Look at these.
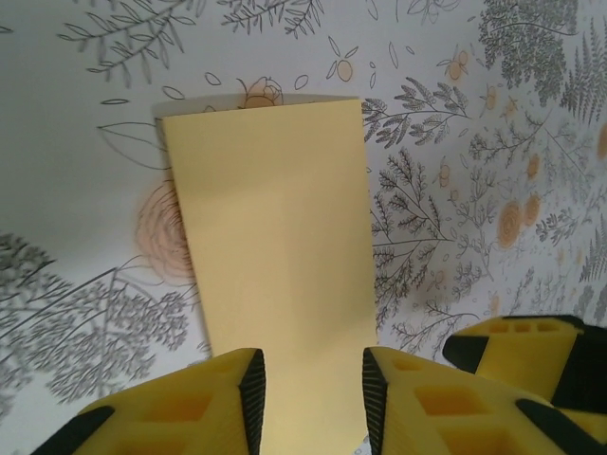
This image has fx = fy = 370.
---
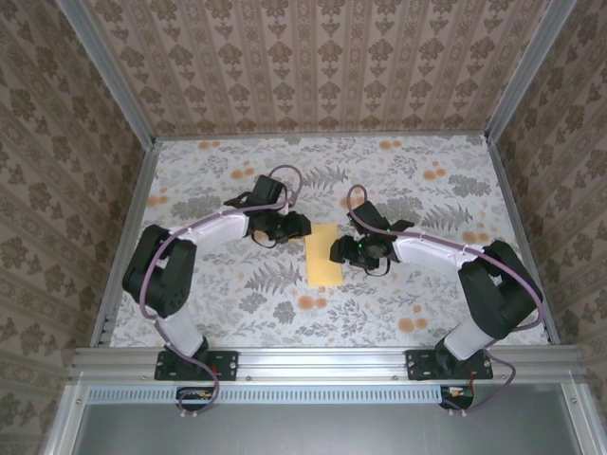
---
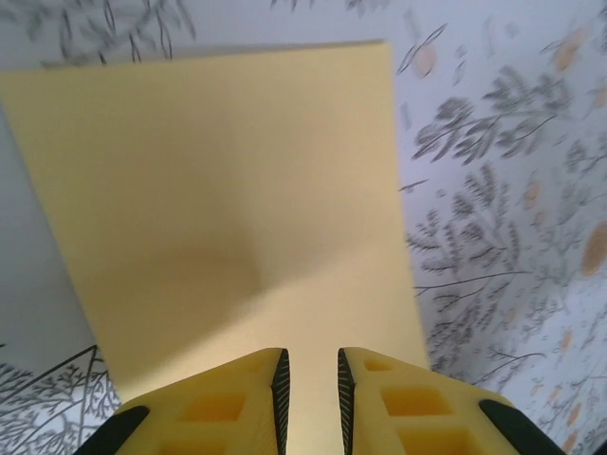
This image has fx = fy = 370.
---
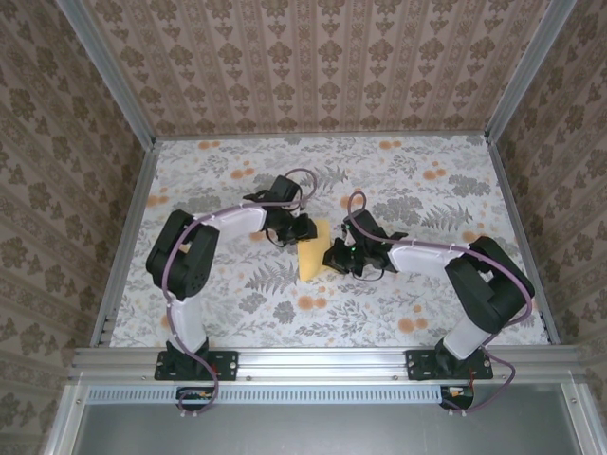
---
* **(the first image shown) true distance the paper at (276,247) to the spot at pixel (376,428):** 9.1 centimetres.
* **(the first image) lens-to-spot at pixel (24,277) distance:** 10.9 centimetres.
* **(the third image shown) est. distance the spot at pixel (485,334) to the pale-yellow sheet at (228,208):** 16.0 centimetres.
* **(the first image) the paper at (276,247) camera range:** 16.0 centimetres.
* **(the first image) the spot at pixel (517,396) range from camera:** 6.5 centimetres.
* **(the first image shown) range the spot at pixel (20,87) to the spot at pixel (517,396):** 14.0 centimetres.
